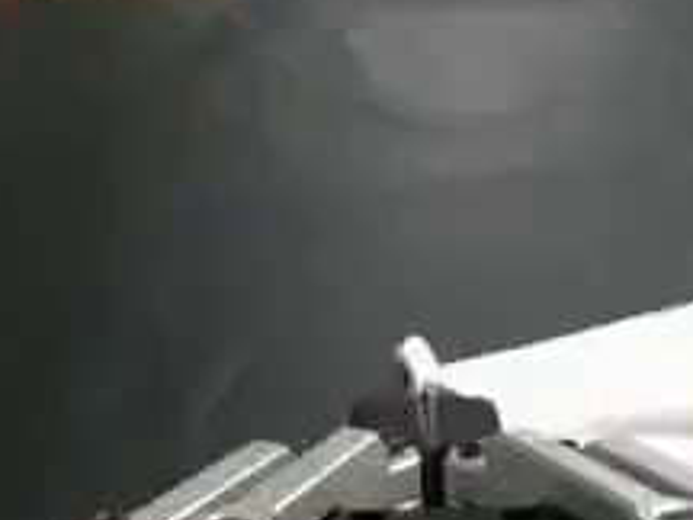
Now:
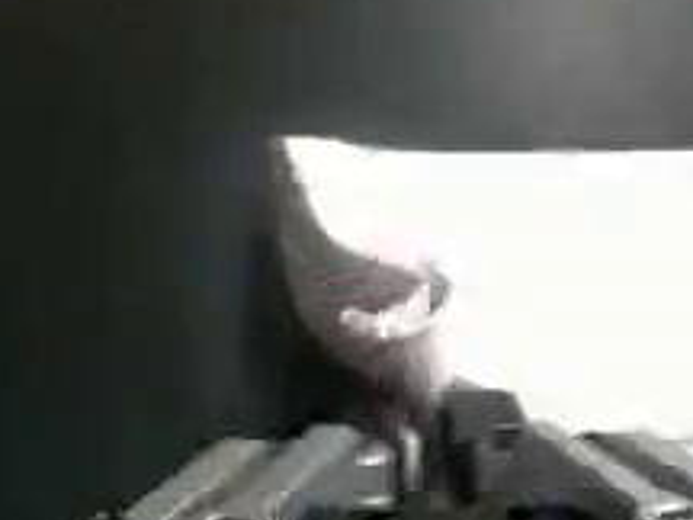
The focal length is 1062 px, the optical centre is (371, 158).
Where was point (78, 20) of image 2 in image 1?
[31, 299]
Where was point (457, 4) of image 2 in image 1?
[431, 228]
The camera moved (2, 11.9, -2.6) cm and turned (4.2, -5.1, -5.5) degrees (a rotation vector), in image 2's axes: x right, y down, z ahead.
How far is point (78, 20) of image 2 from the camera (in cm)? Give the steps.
In image 1: (31, 299)
Lens distortion: small
Without the rotation = (31, 299) rotated by (-4.2, 5.1, 5.5) degrees = (114, 346)
Disparity in y = 346 - 20 = 326 px
Pixels from centre = 346 - 158 = 188 px
Depth = (focal length * move down - pixels from centre * move ahead) / disparity = (1062 * 11.9 - 188 * (-2.6)) / 326 = (12637.8 - (-488.8)) / 326 = 13126.6 / 326 = 40.3 cm
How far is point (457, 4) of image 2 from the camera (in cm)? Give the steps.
In image 1: (431, 228)
Lens distortion: small
Without the rotation = (431, 228) rotated by (-4.2, 5.1, 5.5) degrees = (516, 318)
Disparity in y = 318 - 4 = 314 px
Pixels from centre = 318 - 158 = 160 px
Depth = (focal length * move down - pixels from centre * move ahead) / disparity = (1062 * 11.9 - 160 * (-2.6)) / 314 = (12637.8 - (-416)) / 314 = 13053.8 / 314 = 41.6 cm
